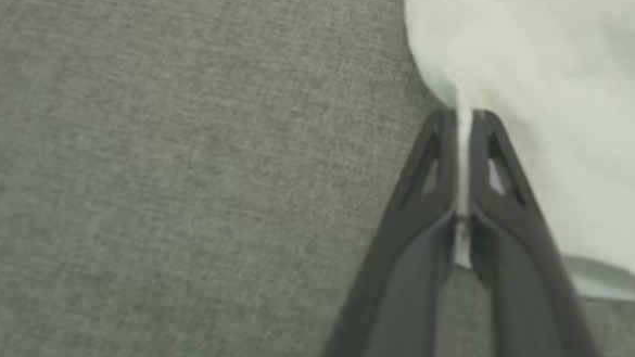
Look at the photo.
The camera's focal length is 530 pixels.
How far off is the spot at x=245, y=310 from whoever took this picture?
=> Roughly 107 mm.
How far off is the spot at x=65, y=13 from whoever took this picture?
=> Roughly 125 mm.
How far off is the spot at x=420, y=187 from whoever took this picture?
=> Roughly 85 mm.
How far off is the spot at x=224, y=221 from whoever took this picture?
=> Roughly 111 mm.
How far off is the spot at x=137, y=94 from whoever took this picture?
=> Roughly 119 mm.
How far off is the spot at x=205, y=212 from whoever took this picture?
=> Roughly 112 mm.
